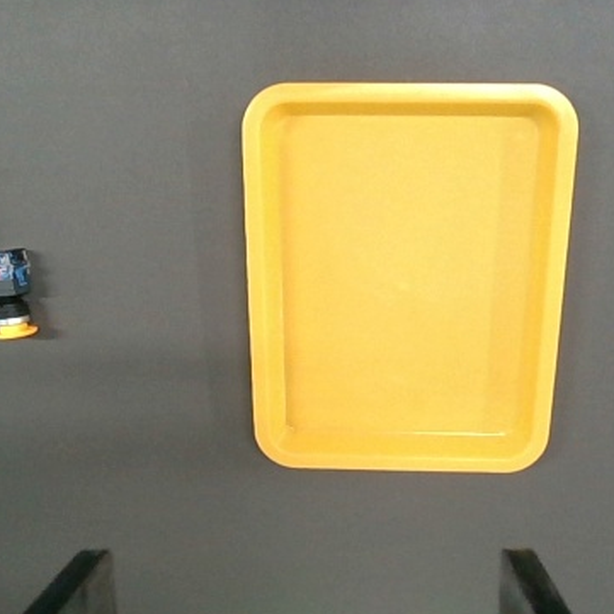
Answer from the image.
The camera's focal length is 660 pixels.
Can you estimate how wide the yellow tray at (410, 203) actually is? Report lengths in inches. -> 10.3 in or so.
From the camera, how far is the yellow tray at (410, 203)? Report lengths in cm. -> Around 56.1 cm.
